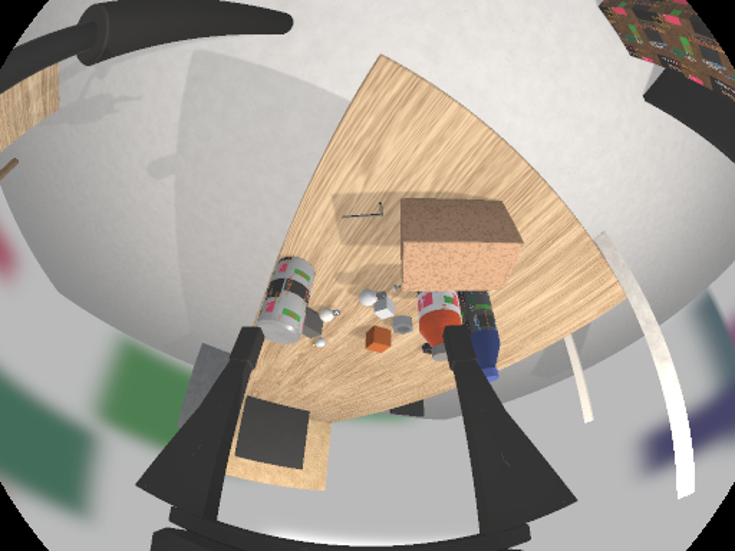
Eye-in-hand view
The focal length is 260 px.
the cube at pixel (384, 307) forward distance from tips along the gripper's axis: 10 inches
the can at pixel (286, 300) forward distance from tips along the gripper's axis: 7 inches
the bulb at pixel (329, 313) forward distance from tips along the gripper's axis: 11 inches
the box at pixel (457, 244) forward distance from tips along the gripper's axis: 6 inches
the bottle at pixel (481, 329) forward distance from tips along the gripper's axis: 6 inches
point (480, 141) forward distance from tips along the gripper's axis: 8 inches
